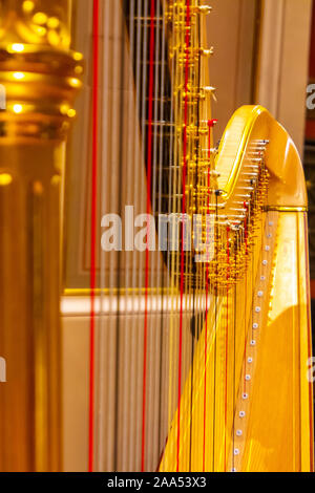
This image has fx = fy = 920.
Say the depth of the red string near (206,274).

I'd say 1.33 m.

